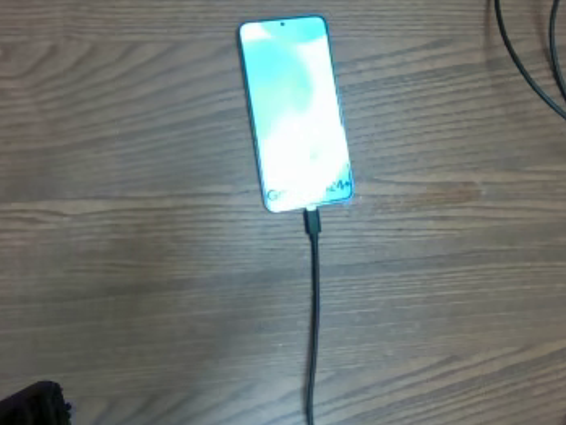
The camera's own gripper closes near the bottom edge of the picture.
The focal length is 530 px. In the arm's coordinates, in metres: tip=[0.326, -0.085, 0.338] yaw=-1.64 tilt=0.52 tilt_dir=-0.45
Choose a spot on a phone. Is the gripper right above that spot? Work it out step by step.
Phone: at (284, 44)
Spot straight below the gripper: (233, 276)
Offset right in the picture ≈ 0.038 m
Offset up in the picture ≈ 0.193 m
Picture right, in the arm's axes = (cos(yaw), sin(yaw)) = (cos(-1.64), sin(-1.64)) = (-0.069, -0.998)
Picture up, in the arm's axes = (-sin(yaw), cos(yaw)) = (0.998, -0.069)
Move = offset right × picture right + offset up × picture up = 0.038 × (-0.069, -0.998) + 0.193 × (0.998, -0.069) = (0.190, -0.051) m
Target = tip + move = (0.326, -0.085) + (0.190, -0.051) = (0.516, -0.136) m
Distance to move = √(0.190² + (-0.051)²) = 0.197 m
Lined up (within 0.02 m)? 0.197 ≥ 0.02, so no
